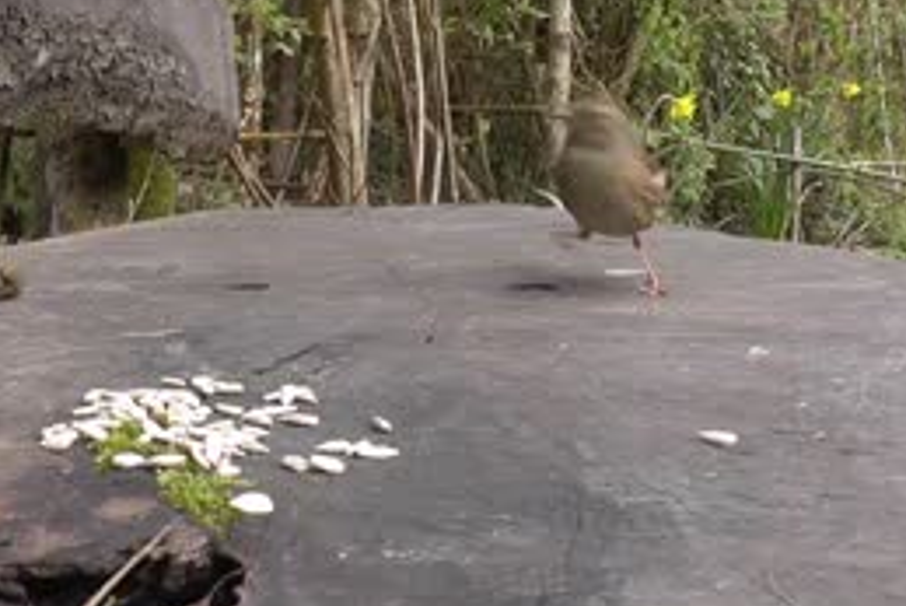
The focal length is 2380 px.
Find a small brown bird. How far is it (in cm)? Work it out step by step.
Pixel: (610, 180)
Edges: (582, 99), (652, 295)
Span in pixels = √((652 - 582)² + (295 - 99)²) = 208 px
Real span ≈ 13.4 cm
Distance from the camera = focal length · real span / span in pixels = 2380 · 13.4 / 208 = 153.3 cm
